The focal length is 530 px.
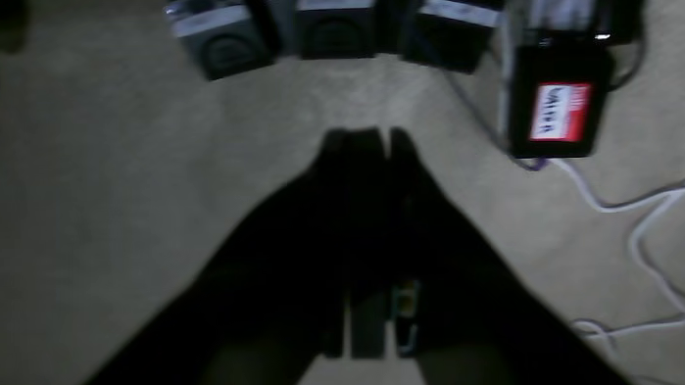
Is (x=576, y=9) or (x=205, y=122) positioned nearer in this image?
(x=576, y=9)

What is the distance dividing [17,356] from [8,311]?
0.151 metres

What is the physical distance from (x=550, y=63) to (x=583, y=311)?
61.4 cm

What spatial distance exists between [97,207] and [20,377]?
0.605m

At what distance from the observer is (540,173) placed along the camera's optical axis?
0.792 meters

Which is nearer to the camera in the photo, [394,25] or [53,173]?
[394,25]

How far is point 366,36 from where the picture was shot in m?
0.592

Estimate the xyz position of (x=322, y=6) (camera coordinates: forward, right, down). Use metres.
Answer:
(0.571, -0.021, -0.203)

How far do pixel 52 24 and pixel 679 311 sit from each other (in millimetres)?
1116

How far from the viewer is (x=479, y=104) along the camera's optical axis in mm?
713

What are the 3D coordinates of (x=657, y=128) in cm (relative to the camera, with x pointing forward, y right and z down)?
(72.8, 44.3, -9.0)

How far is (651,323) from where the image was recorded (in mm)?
1006

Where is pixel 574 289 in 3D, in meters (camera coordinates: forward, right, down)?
(0.958, 0.421, 0.175)

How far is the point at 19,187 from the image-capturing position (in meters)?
0.852

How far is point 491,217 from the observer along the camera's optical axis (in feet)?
2.801

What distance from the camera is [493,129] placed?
2.432 ft

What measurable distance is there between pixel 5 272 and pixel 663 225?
3.761ft

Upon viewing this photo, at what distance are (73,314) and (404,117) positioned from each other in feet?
2.516

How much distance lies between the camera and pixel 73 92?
0.728 m

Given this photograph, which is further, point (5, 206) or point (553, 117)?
point (5, 206)

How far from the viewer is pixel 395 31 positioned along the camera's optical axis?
0.600 metres
